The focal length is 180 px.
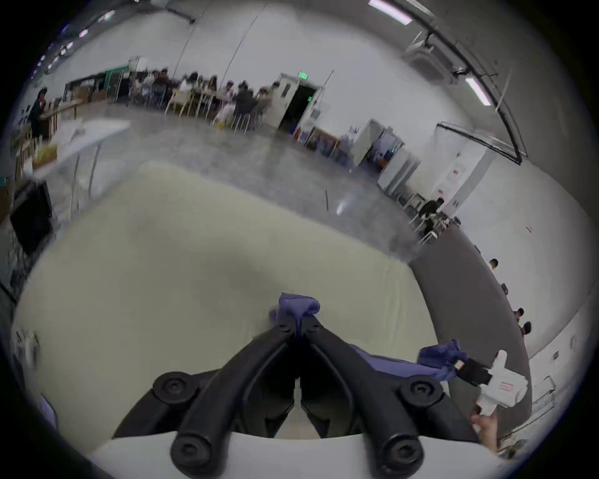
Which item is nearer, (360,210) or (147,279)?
(147,279)

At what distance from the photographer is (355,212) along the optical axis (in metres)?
2.911

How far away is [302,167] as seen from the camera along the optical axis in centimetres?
338.4

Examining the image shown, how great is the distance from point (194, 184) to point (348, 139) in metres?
6.153

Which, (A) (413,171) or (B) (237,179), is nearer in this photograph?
(B) (237,179)

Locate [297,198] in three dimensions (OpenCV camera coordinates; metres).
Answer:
(-0.027, -0.545, 2.256)

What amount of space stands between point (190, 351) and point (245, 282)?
0.270m

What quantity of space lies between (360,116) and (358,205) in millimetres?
4197

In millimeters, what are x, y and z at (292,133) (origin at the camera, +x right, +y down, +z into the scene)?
(-267, -4085, 5941)

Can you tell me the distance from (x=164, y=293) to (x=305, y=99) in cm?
694.8

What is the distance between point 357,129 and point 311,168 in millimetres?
3510

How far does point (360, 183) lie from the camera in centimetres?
498.1

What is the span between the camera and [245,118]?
351.2 cm

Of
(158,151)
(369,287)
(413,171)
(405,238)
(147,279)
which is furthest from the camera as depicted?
(413,171)

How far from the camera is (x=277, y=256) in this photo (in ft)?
2.240

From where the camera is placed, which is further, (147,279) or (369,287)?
(369,287)

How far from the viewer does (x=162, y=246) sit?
467 millimetres

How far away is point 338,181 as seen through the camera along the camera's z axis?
12.486 feet

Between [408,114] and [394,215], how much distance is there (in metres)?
4.303

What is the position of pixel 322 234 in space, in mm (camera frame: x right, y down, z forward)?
(123, -29, 946)

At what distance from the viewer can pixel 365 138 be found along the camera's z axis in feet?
18.245

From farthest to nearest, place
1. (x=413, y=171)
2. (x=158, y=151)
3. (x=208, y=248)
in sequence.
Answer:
(x=413, y=171), (x=158, y=151), (x=208, y=248)

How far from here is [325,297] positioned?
642mm
